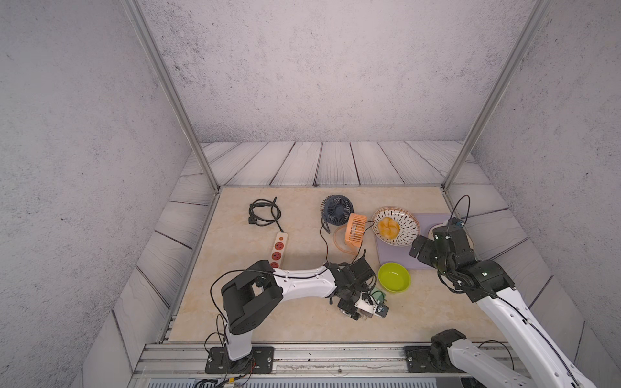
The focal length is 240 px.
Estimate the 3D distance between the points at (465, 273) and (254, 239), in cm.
79.4
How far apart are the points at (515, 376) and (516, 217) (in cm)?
54.5
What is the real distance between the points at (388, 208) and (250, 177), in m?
0.69
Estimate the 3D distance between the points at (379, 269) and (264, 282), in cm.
50.8
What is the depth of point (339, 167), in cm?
118.5
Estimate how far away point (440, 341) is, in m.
0.66
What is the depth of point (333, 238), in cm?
102.4
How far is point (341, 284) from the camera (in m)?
0.61
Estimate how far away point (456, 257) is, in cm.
53.0
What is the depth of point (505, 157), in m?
0.89
